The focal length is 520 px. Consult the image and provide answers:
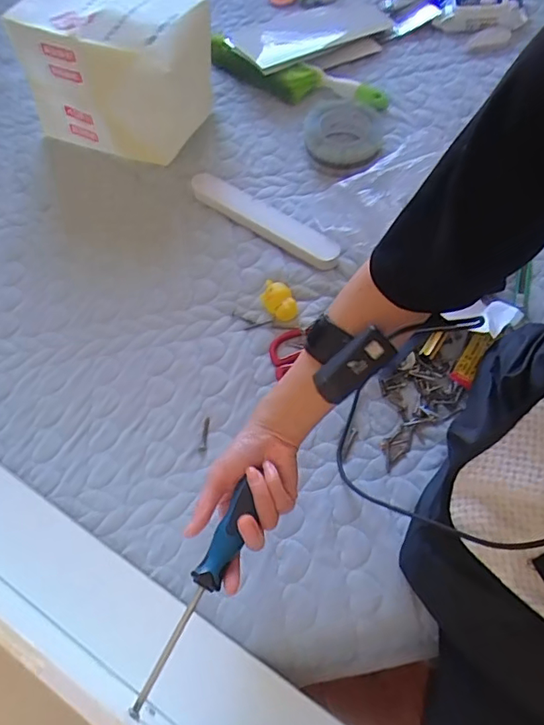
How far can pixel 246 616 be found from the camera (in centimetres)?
50.7

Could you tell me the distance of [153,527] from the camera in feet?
1.82

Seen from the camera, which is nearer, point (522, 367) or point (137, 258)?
point (522, 367)

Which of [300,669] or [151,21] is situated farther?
[151,21]

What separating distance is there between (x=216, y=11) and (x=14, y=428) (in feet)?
2.88

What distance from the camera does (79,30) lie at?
0.70 meters

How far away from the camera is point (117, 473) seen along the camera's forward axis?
583mm

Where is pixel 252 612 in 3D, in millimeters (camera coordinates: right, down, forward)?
(-19, 243, 510)

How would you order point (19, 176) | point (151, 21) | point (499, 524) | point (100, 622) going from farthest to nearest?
1. point (19, 176)
2. point (151, 21)
3. point (100, 622)
4. point (499, 524)

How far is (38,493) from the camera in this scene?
0.57 meters

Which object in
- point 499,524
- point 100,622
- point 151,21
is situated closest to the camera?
point 499,524

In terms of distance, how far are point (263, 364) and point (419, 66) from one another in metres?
0.66

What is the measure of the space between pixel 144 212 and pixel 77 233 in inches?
4.07

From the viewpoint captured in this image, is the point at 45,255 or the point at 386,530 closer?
the point at 386,530

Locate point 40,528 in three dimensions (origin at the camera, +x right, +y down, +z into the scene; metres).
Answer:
(-0.244, 0.175, 0.551)

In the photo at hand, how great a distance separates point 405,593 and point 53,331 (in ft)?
1.70

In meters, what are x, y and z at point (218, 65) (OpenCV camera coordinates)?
(-0.089, -0.490, 0.862)

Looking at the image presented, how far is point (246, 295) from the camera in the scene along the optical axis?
701mm

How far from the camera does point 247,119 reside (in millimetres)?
867

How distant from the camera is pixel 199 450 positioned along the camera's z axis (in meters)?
0.59

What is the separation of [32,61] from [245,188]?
0.34 metres

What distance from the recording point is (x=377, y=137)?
81.3 cm

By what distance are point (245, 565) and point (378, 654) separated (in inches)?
6.00
